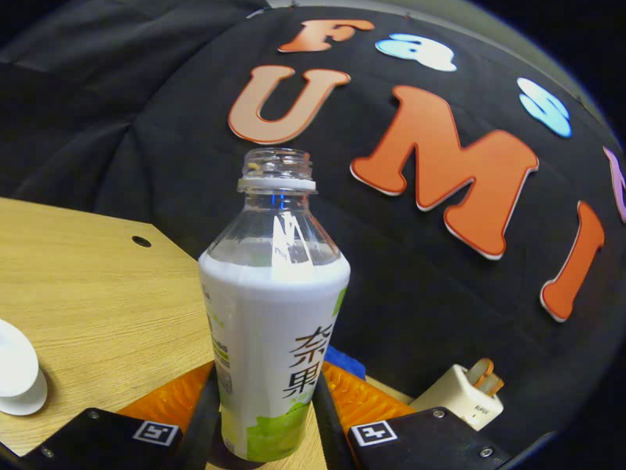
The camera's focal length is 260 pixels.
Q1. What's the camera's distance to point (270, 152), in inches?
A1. ~3.2 inches.

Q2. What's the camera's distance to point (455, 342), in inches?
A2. ~16.2 inches.

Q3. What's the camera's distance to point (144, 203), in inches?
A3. ~27.2 inches.

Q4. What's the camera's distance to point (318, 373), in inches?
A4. ~3.8 inches.

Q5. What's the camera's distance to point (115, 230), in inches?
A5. ~20.0 inches.

